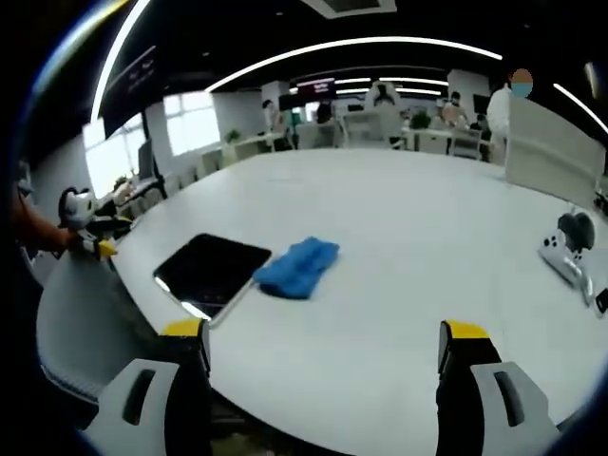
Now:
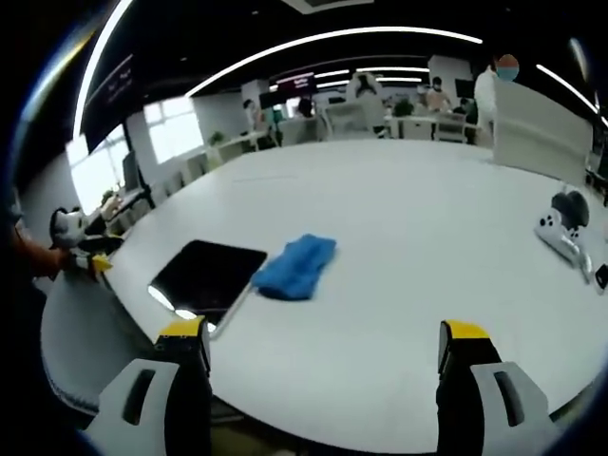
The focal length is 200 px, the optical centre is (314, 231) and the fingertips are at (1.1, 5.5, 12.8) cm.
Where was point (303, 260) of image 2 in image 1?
[305, 262]
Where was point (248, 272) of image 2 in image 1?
[251, 268]
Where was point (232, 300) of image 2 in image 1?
[233, 293]
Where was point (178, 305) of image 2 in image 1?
[180, 296]
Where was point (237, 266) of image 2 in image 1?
[240, 261]
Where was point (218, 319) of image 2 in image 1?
[218, 310]
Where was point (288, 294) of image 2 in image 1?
[288, 293]
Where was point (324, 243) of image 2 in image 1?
[327, 247]
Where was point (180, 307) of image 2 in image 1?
[182, 298]
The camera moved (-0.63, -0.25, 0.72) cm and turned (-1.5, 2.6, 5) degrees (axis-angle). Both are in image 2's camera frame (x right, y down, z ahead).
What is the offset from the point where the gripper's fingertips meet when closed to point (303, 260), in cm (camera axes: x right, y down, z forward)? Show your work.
Same point in image 1: (305, 262)
Lens distortion: small
With the camera's turn undone = (305, 262) rotated by (1.5, -2.6, -5) degrees = (298, 258)
Shift in x = 298 - 303 = -5 px, too small to triangulate
Depth: about 25.8 cm
Right of the camera = (x - centre x) * depth / focal length = (303 - 314) * 25.8 / 200 = -1.4 cm
Down from the camera = (y - centre y) * depth / focal length = (260 - 231) * 25.8 / 200 = 3.7 cm
Offset = (right, down, depth) - fingertips = (-1.4, 3.7, 25.8) - (1.1, 5.5, 12.8) = (-2.5, -1.8, 13.0) cm
Would the fingertips close on that exact spot? no
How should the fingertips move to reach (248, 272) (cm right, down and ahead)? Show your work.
Same point in image 1: (251, 268)
Lens distortion: small
With the camera's turn undone = (251, 268) rotated by (1.5, -2.6, -5) degrees = (245, 269)
Shift in x = 245 - 248 = -3 px, too small to triangulate
Depth: about 28.0 cm
Right of the camera: about -9.7 cm
Down from the camera: about 6.0 cm
Offset = (right, down, depth) - fingertips = (-9.7, 6.0, 28.0) - (1.1, 5.5, 12.8) = (-10.8, 0.5, 15.2) cm
Would the fingertips close on that exact spot? no
